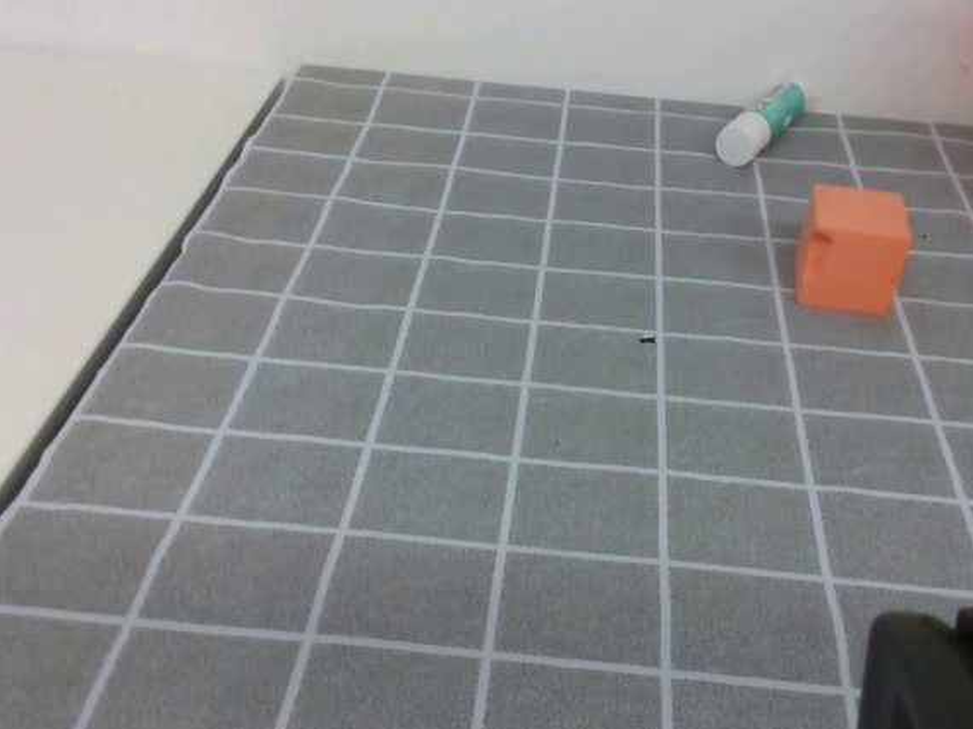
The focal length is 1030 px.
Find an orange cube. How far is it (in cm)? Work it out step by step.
Position in the image: (853, 244)
Edge pixels: (846, 308), (861, 189)
Span in the image = √((861 − 846)² + (308 − 189)²) = 120 px
True span ≈ 4.9 cm
Distance = focal length × true span / span in the image = 1030 × 4.9 / 120 = 42.1 cm
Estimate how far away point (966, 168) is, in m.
0.539
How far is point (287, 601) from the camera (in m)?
0.305
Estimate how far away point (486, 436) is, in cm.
36.5
